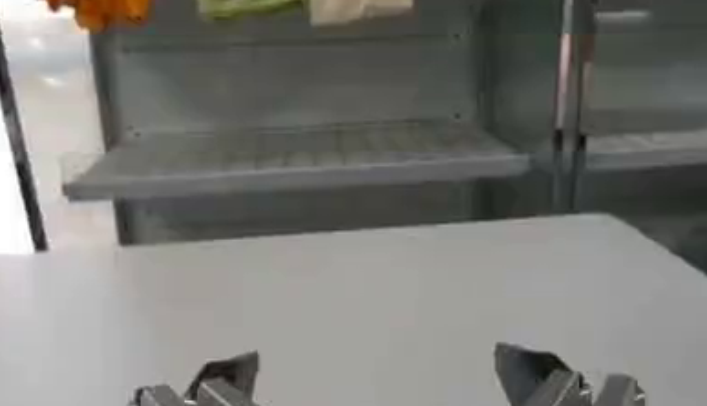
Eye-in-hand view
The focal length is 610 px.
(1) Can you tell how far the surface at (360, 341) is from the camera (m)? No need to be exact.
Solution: 0.4
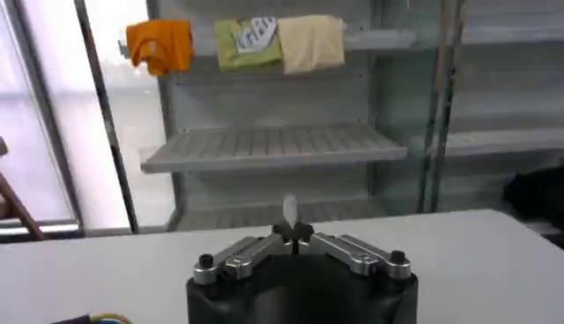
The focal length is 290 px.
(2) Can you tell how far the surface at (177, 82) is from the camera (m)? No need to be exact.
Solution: 1.2
